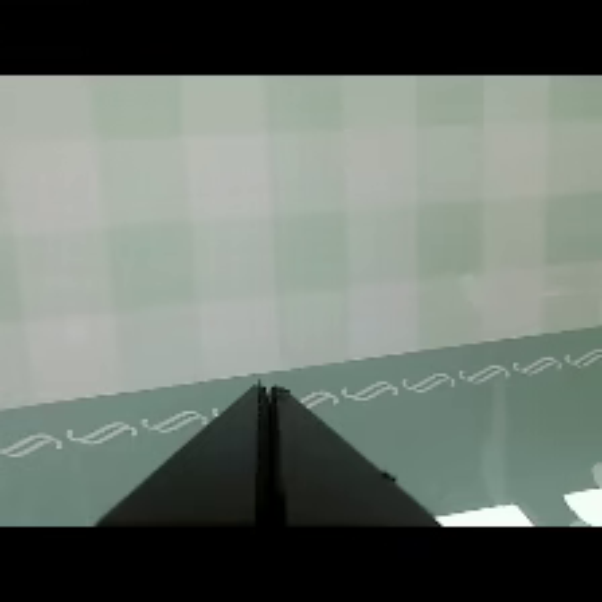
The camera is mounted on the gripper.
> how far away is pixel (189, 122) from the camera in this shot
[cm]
30.1 cm.
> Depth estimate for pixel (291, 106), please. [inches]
About 12.3 in from the camera.
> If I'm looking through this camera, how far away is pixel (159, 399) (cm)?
Roughly 31.7 cm.
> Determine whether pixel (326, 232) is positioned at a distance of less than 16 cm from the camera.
No
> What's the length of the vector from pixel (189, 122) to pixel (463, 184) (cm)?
Close to 14.8 cm.
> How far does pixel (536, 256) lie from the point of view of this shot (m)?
0.363 m, roughly.
